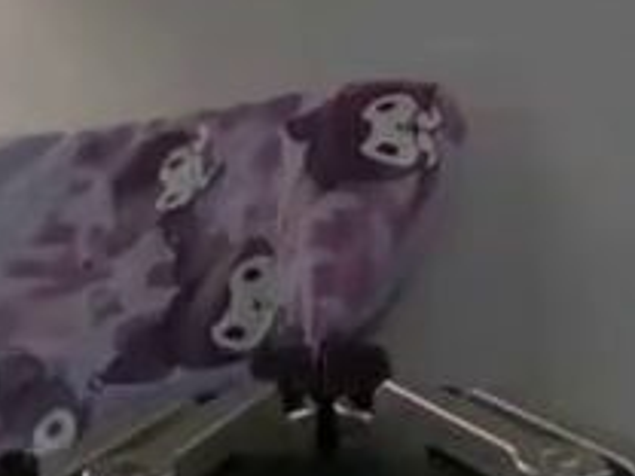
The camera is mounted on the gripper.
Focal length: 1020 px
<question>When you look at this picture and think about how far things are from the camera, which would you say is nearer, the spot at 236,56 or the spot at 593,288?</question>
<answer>the spot at 593,288</answer>
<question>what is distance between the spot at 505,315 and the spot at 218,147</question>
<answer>approx 9.3 centimeters</answer>
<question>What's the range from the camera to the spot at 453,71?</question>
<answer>Close to 29.4 centimeters.</answer>
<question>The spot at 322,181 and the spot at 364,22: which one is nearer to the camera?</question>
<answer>Pretty sure it's the spot at 322,181.</answer>
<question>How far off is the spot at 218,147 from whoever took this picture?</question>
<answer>Roughly 28.1 centimeters from the viewpoint.</answer>
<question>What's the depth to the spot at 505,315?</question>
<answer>Around 24.2 centimeters.</answer>
